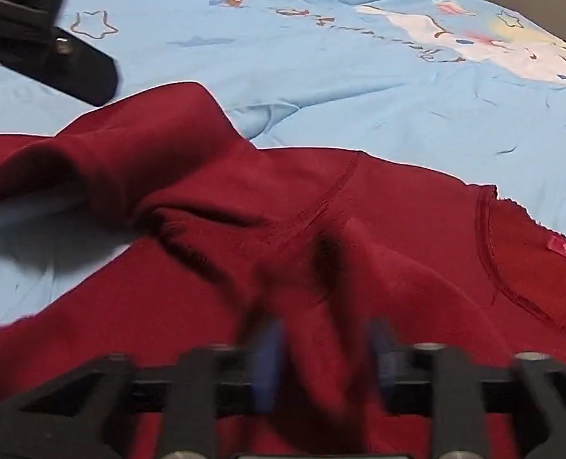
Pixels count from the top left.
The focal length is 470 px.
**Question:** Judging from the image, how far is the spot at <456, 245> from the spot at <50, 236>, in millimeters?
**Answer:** 238 millimeters.

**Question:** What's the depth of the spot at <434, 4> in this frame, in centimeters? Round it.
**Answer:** 129 centimeters.

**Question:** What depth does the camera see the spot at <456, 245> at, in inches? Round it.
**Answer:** 11 inches.

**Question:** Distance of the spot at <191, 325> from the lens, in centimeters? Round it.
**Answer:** 21 centimeters.

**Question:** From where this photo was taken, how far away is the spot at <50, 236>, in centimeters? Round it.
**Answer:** 25 centimeters.

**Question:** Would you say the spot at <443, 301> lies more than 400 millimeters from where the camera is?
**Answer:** Nope.

